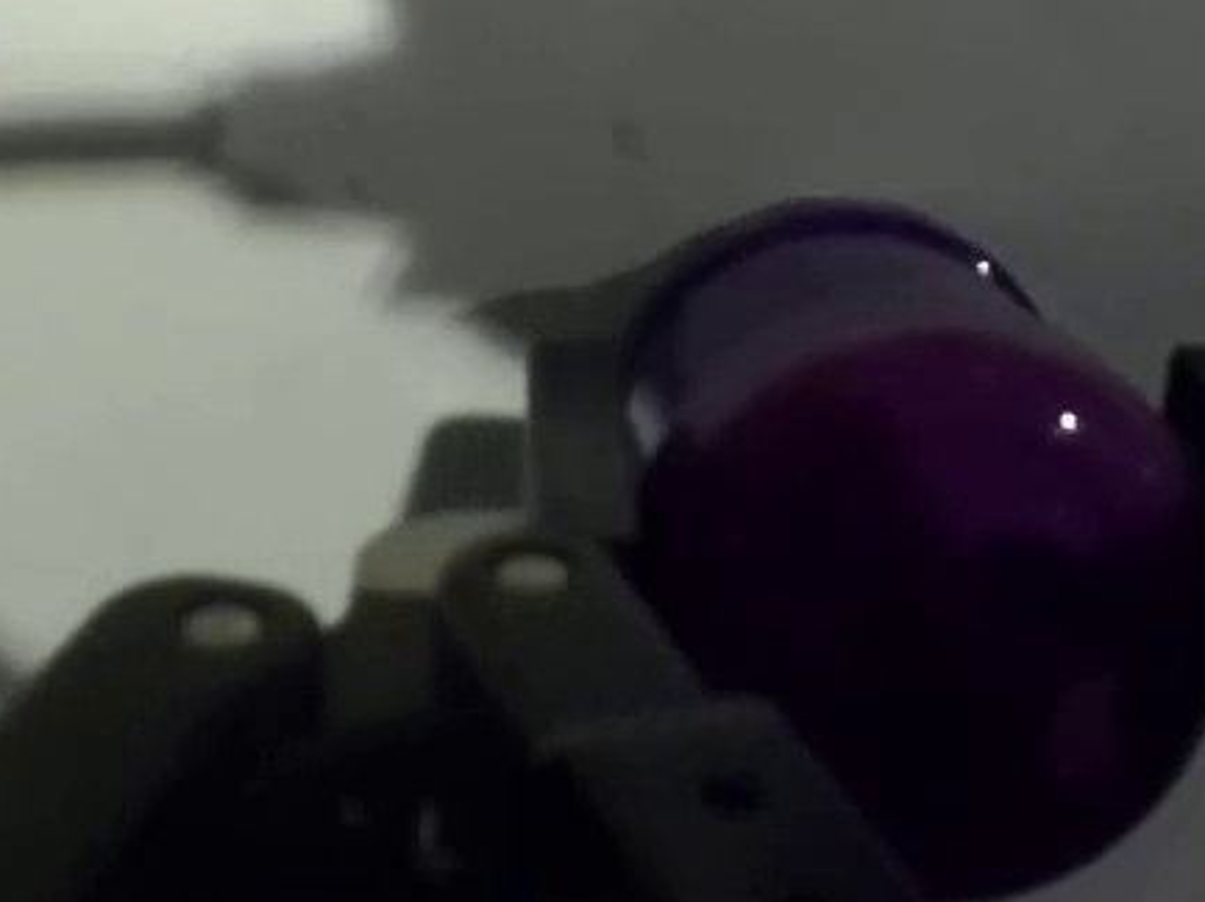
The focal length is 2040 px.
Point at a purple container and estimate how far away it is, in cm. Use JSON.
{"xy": [930, 608], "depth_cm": 14.4}
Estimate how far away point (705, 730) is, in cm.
10.2
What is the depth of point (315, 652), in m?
0.118
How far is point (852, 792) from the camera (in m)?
0.145
